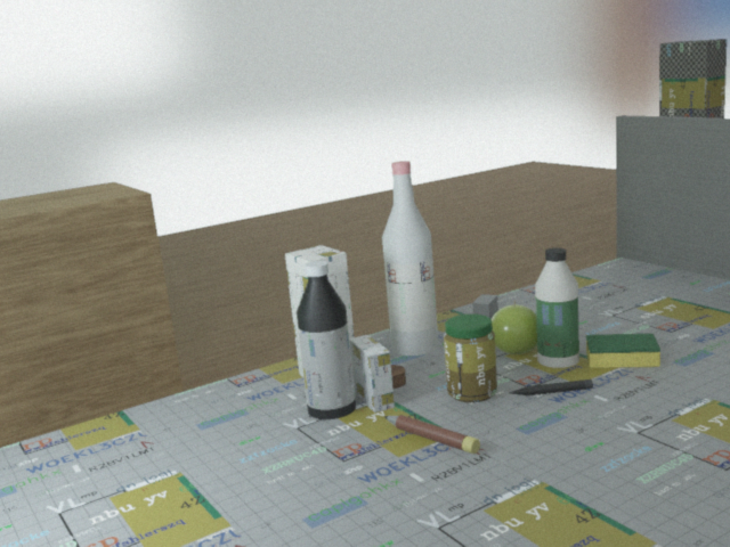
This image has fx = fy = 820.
Prompt: What is the Euclidean distance between the bottle at (325, 347) and the jar at (470, 358)? Round it.
Response: 19 cm

Prompt: What is the Euclidean distance between the sponge at (623, 350) and the box at (372, 373)? Round it.
Response: 37 cm

Prompt: What is the Euclidean distance between pixel (378, 381) and pixel (415, 309)? Round it.
Response: 21 cm

